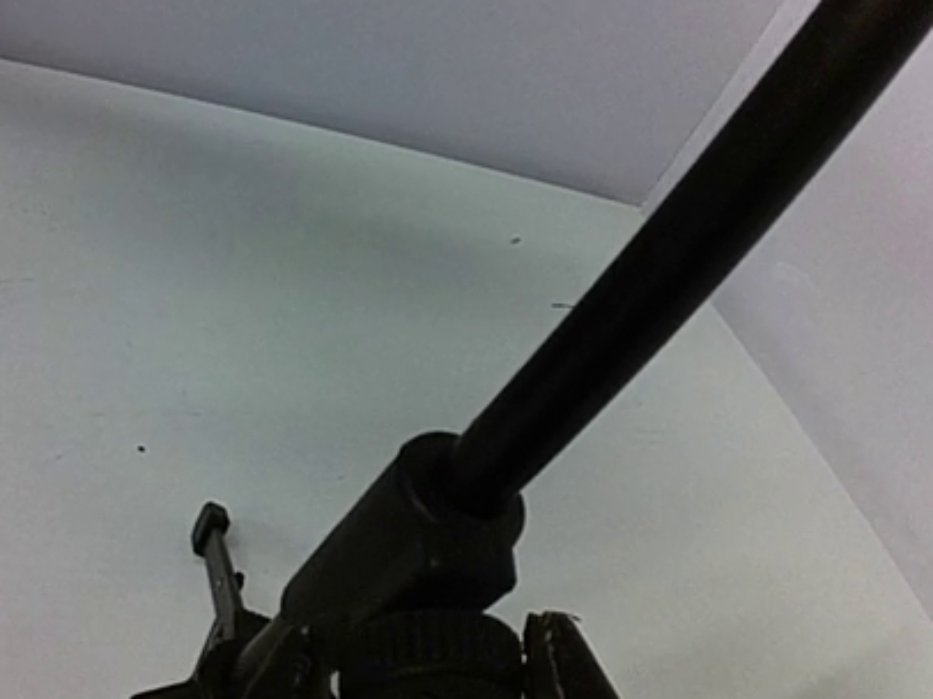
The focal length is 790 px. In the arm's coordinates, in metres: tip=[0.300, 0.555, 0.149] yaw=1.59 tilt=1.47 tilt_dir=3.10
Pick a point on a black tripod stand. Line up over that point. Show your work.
Black tripod stand: pixel (387, 605)
Spot straight below the gripper: (424, 659)
Gap right in the image ≈ -0.007 m
Gap up in the image ≈ 0.004 m
Image right, in the arm's axes = (cos(yaw), sin(yaw)) = (cos(1.59), sin(1.59)) = (-0.019, 1.000)
Image up, in the arm's axes = (-sin(yaw), cos(yaw)) = (-1.000, -0.019)
Move = gap right × image right + gap up × image up = -0.007 × (-0.019, 1.000) + 0.004 × (-1.000, -0.019) = (-0.004, -0.007) m
Goal = tip + move = (0.300, 0.555) + (-0.004, -0.007) = (0.296, 0.548) m
Distance to move = √((-0.004)² + (-0.007)²) = 0.008 m
Already lined up (within 0.02 m)? 0.008 < 0.02, so yes
